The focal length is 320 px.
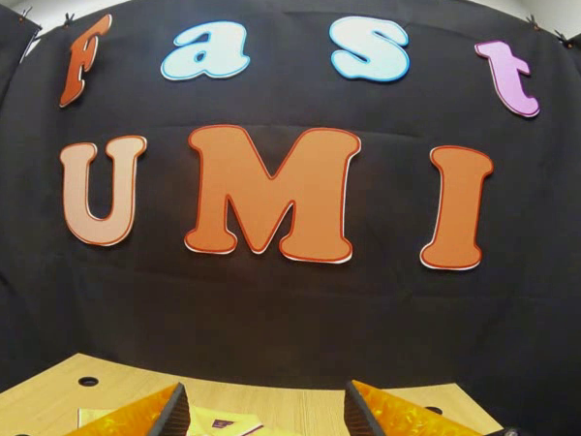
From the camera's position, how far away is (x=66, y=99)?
2.282ft

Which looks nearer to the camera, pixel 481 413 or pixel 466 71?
pixel 481 413

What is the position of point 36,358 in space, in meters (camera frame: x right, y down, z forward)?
(-0.699, 0.419, 0.562)

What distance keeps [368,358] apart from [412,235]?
32.8 centimetres

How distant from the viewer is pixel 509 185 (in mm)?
628

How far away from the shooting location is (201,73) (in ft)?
2.223

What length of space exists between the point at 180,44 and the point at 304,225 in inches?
25.75

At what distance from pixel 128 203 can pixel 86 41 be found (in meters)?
0.721

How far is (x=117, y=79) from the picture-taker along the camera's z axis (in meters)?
0.691

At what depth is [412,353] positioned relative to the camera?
0.635m

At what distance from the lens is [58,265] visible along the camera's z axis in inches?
25.33

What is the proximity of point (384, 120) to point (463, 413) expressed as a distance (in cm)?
74.1

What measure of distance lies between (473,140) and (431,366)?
24.65 inches

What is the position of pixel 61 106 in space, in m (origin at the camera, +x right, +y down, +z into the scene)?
(-0.662, -0.411, 0.693)

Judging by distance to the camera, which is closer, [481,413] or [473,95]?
[481,413]

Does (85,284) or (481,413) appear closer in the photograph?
(481,413)

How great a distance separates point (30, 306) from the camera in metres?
0.577

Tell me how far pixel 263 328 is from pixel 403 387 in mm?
401

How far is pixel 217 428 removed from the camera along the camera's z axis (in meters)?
0.432

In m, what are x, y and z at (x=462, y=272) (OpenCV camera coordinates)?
(0.395, 0.128, 0.625)

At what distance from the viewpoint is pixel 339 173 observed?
2.067ft
